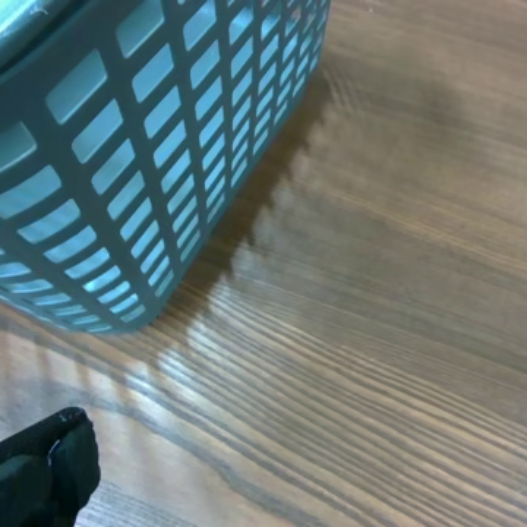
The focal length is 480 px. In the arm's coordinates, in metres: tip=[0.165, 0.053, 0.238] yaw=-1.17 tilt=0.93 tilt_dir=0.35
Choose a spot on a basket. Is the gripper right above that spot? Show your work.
Basket: pixel (65, 139)
Where the gripper would land: (299, 485)
Gap right in the picture ~ -0.089 m
Gap up in the picture ~ 0.101 m
Picture right, in the arm's axes = (cos(yaw), sin(yaw)) = (cos(-1.17), sin(-1.17)) = (0.390, -0.921)
Picture up, in the arm's axes = (-sin(yaw), cos(yaw)) = (0.921, 0.390)
Move = gap right * picture right + gap up * picture up = -0.089 * (0.390, -0.921) + 0.101 * (0.921, 0.390) = (0.058, 0.121) m
Goal = tip + move = (0.165, 0.053) + (0.058, 0.121) = (0.223, 0.174) m
Length of the move = sqrt(0.058**2 + 0.121**2) = 0.134 m
Lined up (within 0.02 m)? 0.134 >= 0.02, so no
